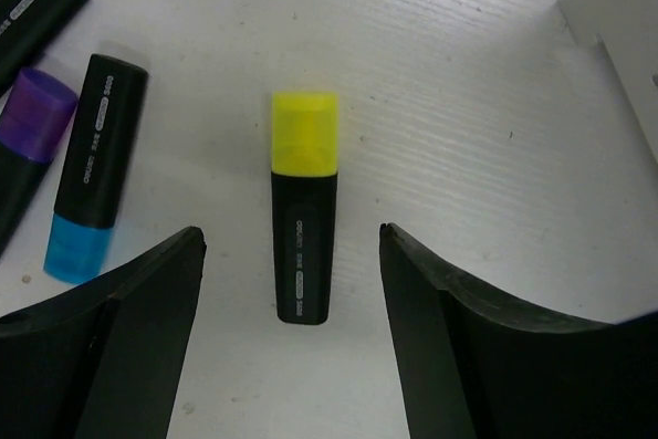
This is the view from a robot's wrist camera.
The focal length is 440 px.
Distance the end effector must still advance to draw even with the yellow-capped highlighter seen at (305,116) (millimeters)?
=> 45 mm
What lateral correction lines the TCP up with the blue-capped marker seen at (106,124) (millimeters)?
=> Left by 76 mm
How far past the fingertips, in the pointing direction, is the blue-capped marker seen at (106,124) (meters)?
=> 0.051 m
